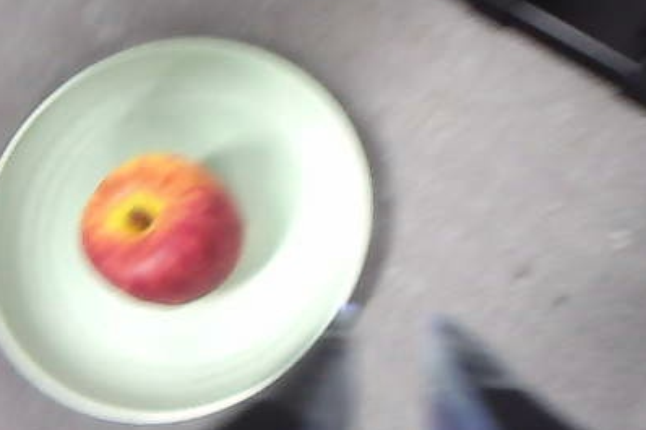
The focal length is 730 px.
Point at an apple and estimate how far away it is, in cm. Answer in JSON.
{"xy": [163, 229], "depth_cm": 32.9}
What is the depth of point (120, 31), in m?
0.433
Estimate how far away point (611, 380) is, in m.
0.370
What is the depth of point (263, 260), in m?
0.390
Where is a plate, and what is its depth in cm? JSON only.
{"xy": [291, 153], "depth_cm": 40.7}
